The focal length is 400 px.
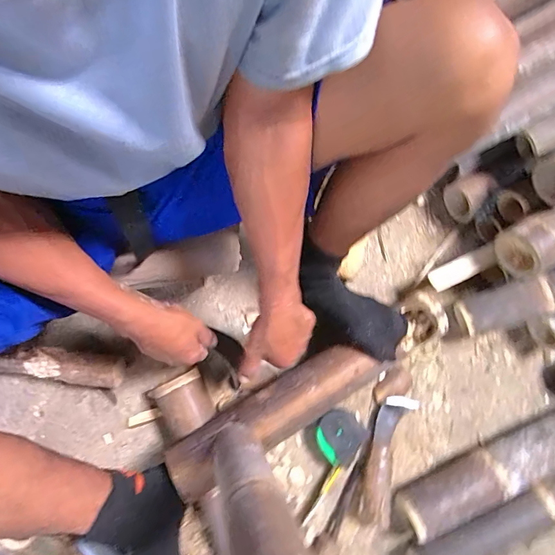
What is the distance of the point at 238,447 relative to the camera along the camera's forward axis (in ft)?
1.636

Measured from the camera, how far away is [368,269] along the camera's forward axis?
2.458ft

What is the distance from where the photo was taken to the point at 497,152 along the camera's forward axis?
73.3 cm

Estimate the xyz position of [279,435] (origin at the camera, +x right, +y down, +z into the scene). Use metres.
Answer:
(0.003, 0.227, 0.573)

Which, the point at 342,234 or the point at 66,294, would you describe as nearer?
the point at 66,294

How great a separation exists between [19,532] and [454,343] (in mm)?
682

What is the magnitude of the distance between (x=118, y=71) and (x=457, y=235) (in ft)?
2.215

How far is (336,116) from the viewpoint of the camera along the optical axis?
15.67 inches

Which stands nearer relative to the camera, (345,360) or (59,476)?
(59,476)

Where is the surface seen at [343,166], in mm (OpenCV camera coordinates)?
(83, -138, 499)

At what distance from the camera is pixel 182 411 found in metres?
0.623

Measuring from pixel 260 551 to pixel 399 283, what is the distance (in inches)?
21.38

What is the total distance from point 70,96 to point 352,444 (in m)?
0.600

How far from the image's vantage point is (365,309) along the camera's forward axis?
626mm

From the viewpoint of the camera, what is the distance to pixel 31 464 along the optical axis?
1.470 ft

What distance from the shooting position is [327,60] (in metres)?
0.311

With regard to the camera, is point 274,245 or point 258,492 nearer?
point 258,492

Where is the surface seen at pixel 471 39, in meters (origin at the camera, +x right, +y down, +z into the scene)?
(0.153, -0.188, 0.316)

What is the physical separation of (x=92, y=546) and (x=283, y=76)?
0.704m

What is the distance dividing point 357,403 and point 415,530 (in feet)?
0.644

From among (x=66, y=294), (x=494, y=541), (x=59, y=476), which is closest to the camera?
(x=66, y=294)

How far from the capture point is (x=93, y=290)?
1.423 feet

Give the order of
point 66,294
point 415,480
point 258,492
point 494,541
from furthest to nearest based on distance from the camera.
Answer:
1. point 415,480
2. point 494,541
3. point 66,294
4. point 258,492
